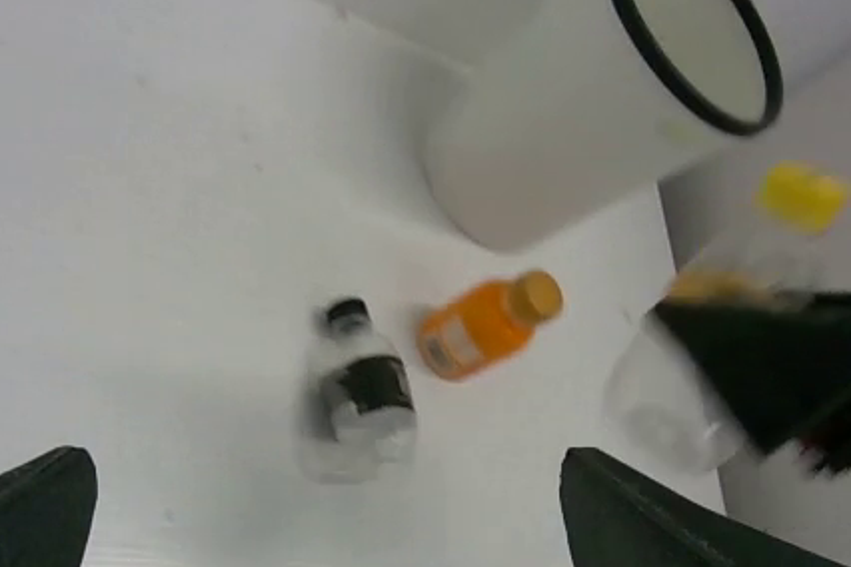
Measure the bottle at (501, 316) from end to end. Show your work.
True size ≈ 12.4 cm
Endpoints: (421, 356), (559, 288)
Size in the image = √((559 - 421)² + (356 - 288)²) = 154 px
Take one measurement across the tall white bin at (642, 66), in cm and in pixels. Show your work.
True size ≈ 15.7 cm
Endpoints: (545, 0), (637, 186)
Size in the image = √((637 - 545)² + (186 - 0)²) = 208 px
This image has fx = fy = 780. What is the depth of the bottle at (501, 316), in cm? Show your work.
Distance from the camera = focal length · true size / size in the image = 780 · 12.4 / 154 = 62.8 cm
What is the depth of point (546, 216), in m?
0.670
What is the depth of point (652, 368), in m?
0.352
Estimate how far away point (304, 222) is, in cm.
62.1
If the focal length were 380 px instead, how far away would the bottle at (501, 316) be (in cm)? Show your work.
Distance from the camera = focal length · true size / size in the image = 380 · 12.4 / 154 = 30.6 cm
